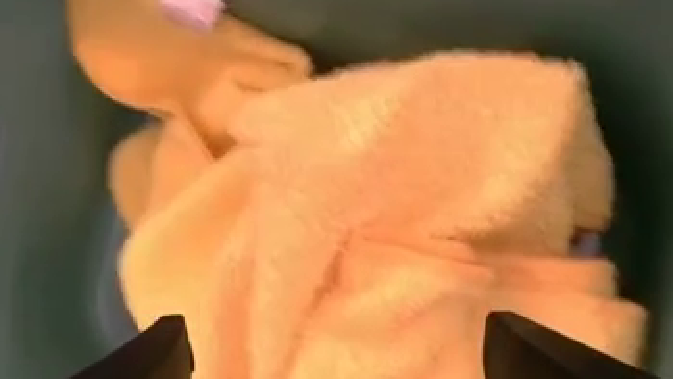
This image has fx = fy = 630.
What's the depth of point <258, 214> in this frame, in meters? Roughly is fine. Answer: The camera is 0.18m from point <258, 214>.
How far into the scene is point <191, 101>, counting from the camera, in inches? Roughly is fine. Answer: Roughly 10in.
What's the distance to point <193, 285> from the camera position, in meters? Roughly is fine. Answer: Close to 0.22m.
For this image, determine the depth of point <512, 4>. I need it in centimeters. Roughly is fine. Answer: Point <512, 4> sits about 19cm away.
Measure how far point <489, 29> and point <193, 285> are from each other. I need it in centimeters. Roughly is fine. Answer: Approximately 13cm.
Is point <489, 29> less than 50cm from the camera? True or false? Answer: True
